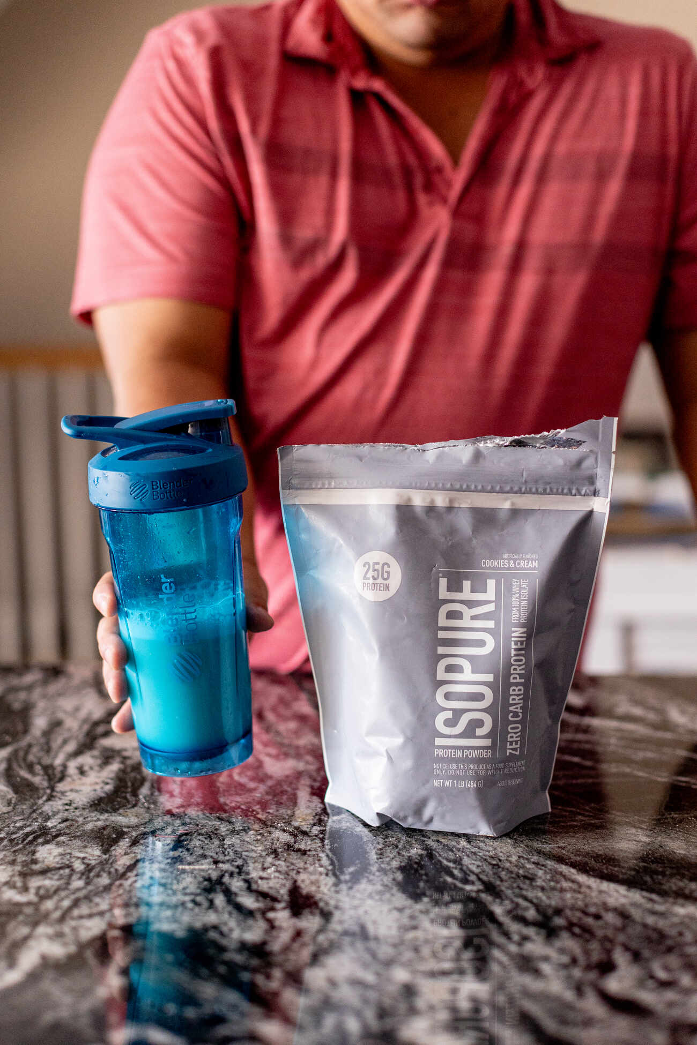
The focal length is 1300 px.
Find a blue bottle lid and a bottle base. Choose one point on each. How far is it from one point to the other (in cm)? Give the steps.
Blue bottle lid: pixel (163, 458), depth ≈ 71.8 cm
Bottle base: pixel (197, 760), depth ≈ 78.0 cm
Difference across the image ≈ 17.9 cm
Depth difference = 78.0 - 71.8 = 6.2 cm
Total distance = √(difference across the image² + depth difference²) = √(17.9² + 6.2²) = 18.9 cm
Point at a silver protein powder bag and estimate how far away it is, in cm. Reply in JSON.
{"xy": [445, 616], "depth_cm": 72.6}
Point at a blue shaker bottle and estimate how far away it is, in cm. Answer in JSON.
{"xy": [178, 578], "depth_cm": 74.5}
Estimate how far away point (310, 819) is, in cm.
76.9
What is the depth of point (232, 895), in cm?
69.3
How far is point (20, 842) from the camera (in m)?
0.749
